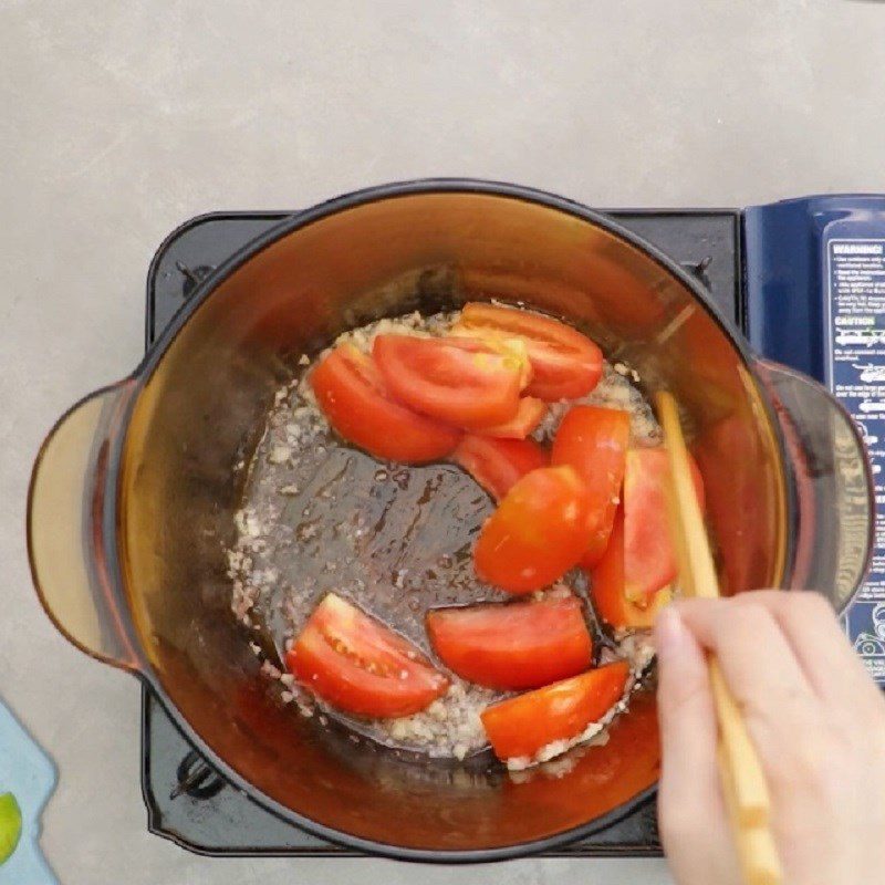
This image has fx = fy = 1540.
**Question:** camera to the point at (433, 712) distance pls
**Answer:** Around 62.5cm.

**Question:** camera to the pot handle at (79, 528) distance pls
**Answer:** Around 54.8cm.

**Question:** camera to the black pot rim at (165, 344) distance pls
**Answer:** Around 54.5cm.

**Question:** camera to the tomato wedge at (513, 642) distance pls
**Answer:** Around 60.9cm.

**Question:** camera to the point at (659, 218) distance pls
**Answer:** Around 62.8cm.

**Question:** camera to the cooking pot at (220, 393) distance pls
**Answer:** Around 61.3cm.

